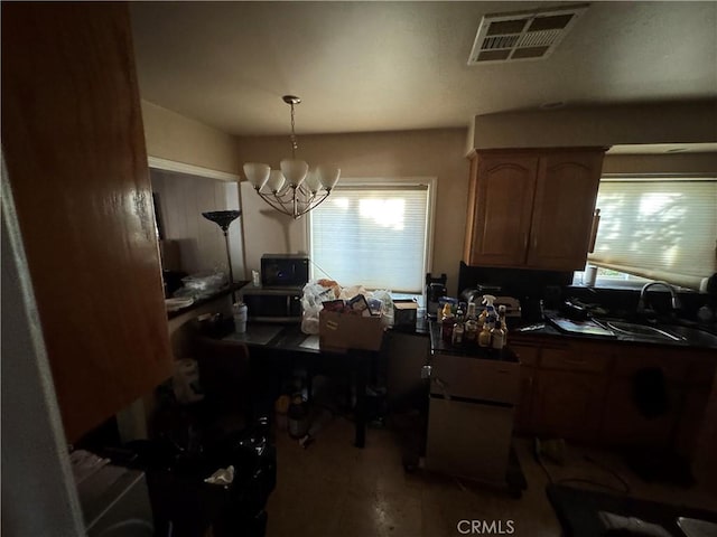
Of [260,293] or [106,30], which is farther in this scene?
[260,293]

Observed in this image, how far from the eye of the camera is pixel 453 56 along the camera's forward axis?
4.13 feet

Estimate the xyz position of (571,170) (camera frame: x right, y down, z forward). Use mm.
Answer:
(1485, -682, 1963)

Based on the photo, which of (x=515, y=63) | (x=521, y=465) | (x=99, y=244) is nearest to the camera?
(x=99, y=244)

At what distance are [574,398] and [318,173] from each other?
2.33m

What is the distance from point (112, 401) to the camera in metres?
0.44

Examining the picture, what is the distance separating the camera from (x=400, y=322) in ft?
7.24

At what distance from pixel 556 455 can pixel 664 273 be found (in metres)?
1.68

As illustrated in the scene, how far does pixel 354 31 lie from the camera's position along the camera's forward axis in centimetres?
110

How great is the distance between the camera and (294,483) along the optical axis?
176 cm

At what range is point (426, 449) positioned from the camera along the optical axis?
180 cm

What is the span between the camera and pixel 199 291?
2434mm

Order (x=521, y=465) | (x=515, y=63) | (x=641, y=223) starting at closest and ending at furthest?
(x=515, y=63) → (x=521, y=465) → (x=641, y=223)

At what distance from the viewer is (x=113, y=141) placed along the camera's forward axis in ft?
1.42

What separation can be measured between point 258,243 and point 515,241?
2262mm

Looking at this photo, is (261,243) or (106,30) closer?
(106,30)

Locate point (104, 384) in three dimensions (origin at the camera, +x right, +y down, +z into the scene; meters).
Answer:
(-0.38, 0.18, 0.43)

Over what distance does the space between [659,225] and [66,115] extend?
131 inches

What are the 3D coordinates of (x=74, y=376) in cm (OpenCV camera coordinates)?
(-39, 15, 39)

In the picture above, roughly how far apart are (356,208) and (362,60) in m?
1.42

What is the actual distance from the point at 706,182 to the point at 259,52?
3.20 metres

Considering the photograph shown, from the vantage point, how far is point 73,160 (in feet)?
1.25
